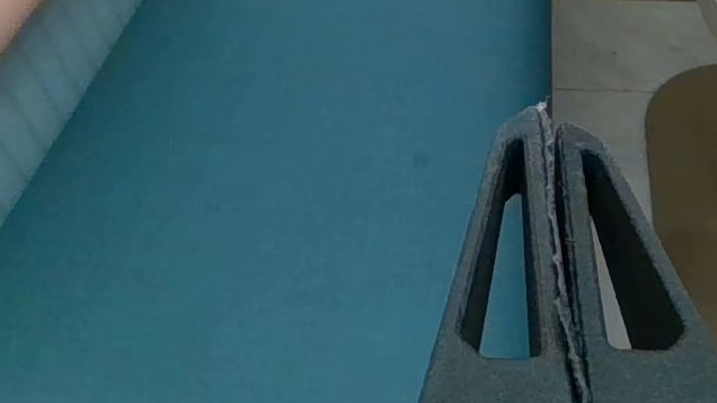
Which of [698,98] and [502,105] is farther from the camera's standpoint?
[698,98]

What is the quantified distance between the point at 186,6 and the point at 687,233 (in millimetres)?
849

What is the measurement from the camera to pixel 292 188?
0.738 m

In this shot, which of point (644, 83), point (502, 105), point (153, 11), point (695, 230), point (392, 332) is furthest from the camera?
point (644, 83)

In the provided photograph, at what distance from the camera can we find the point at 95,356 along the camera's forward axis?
2.149 feet

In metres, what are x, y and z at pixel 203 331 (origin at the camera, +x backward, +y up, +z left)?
(-0.650, -0.108, 0.126)

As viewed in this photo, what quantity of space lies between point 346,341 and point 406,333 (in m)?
0.049

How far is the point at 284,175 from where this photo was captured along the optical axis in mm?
751

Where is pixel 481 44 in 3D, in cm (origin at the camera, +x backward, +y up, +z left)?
(-84.0, 18.4, -14.5)

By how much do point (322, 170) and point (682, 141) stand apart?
84.6cm

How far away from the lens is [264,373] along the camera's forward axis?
0.618m

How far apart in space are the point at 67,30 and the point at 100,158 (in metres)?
0.158

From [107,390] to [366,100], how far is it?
373 millimetres

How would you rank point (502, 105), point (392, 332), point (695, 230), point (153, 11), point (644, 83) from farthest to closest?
1. point (644, 83)
2. point (695, 230)
3. point (153, 11)
4. point (502, 105)
5. point (392, 332)

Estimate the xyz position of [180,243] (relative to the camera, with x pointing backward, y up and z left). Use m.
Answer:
(-0.714, -0.038, 0.159)

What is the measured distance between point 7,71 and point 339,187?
1.124 ft

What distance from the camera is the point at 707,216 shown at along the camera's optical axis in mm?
1187

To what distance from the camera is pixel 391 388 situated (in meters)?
0.590

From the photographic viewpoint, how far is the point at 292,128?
79.0 cm

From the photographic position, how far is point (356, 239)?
0.685 m

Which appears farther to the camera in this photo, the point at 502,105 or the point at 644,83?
the point at 644,83

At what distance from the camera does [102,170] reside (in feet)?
2.599

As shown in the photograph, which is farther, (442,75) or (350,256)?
(442,75)
